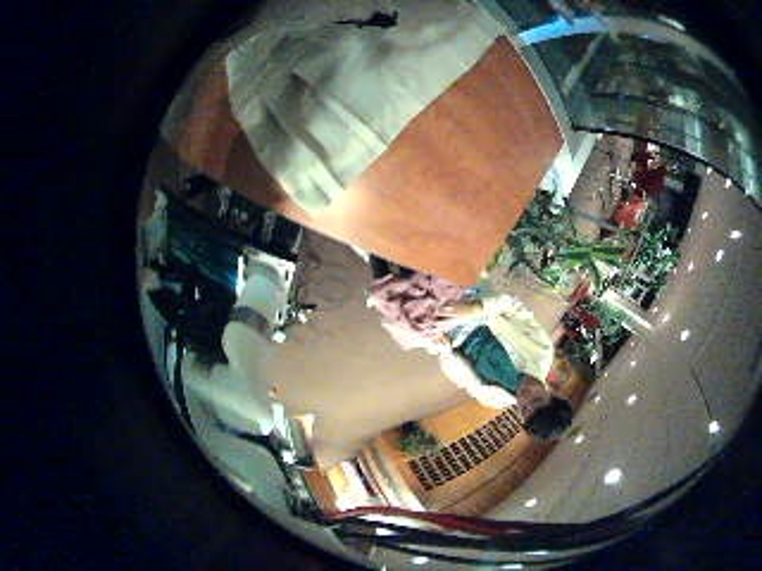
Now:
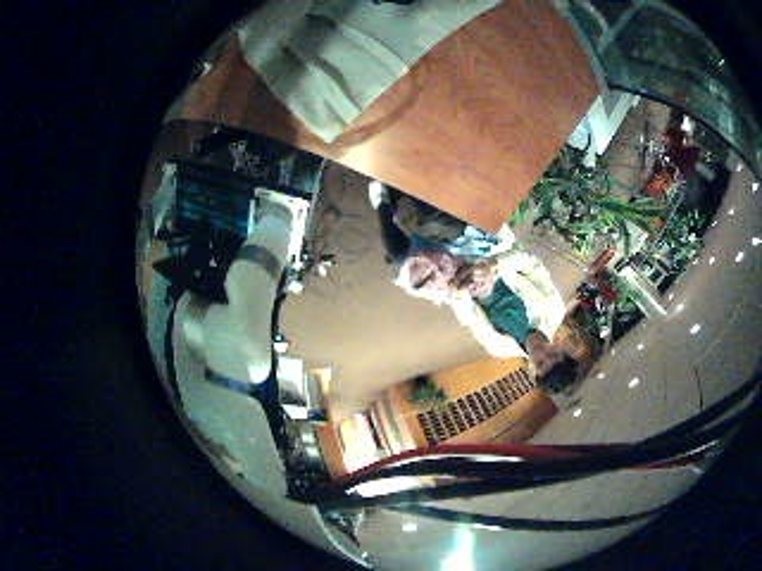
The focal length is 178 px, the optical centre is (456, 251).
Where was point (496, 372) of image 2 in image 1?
[488, 414]
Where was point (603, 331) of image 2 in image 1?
[593, 356]
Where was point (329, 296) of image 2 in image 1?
[311, 344]
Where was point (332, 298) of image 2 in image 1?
[314, 346]
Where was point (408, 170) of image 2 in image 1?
[388, 239]
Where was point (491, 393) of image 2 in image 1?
[486, 434]
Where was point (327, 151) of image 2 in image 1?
[312, 223]
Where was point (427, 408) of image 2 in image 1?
[418, 454]
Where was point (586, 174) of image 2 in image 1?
[555, 219]
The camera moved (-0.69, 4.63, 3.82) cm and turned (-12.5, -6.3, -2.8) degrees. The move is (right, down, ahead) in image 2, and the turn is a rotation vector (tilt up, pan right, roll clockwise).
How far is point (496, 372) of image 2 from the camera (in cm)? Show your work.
Match in image 1: (488, 414)
Lens distortion: too large to triangulate
Depth by eye ≈ 423.3 cm
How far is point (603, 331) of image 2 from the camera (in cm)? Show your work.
Match in image 1: (593, 356)
Lens distortion: too large to triangulate
Depth by eye ≈ 482.7 cm
